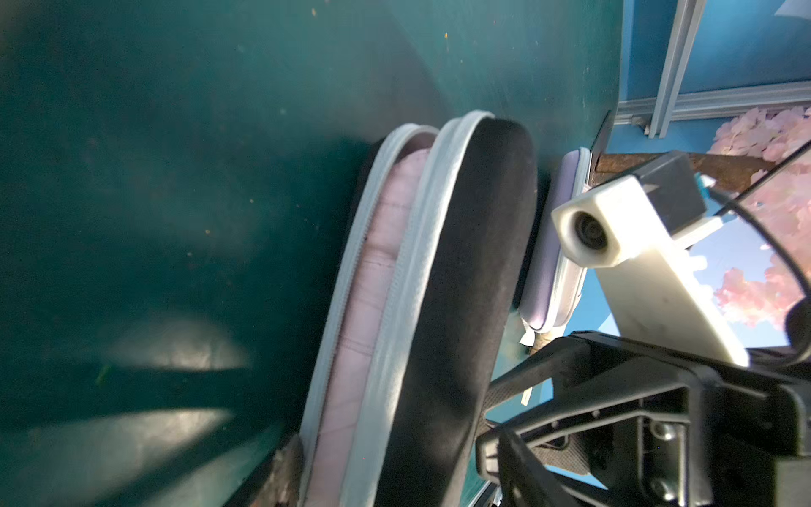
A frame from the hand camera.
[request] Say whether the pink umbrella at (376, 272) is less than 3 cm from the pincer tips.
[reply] No.
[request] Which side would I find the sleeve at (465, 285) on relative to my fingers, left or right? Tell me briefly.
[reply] Should be right.
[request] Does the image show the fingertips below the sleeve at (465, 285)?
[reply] Yes.
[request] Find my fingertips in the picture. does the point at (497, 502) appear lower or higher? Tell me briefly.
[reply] In the picture, the point at (497, 502) appears lower than the fingertips.
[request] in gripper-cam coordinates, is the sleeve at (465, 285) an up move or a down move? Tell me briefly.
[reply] Up in the wrist-cam view.
